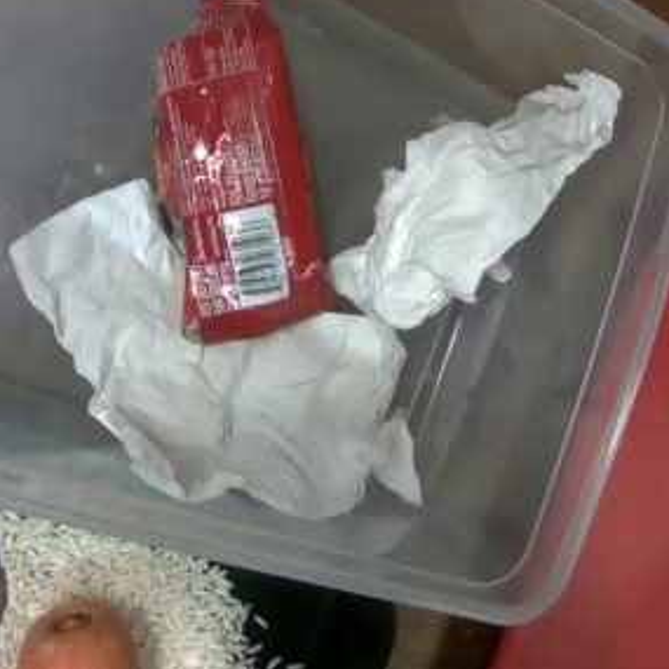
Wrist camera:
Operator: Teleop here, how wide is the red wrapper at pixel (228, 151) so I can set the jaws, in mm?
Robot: Somewhere near 47 mm.
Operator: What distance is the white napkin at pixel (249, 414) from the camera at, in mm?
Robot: It's about 260 mm away.
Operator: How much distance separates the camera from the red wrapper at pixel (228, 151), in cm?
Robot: About 24.9 cm.
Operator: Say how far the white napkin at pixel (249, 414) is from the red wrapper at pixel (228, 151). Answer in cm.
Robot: About 8.9 cm.
